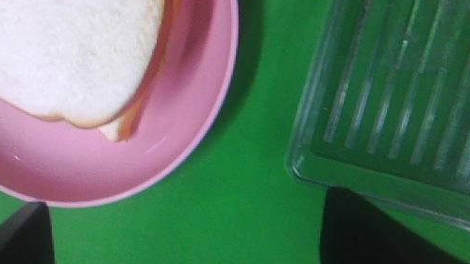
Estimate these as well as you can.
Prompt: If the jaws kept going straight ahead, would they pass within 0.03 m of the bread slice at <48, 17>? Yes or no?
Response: no

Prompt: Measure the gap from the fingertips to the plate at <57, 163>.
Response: 0.193 m

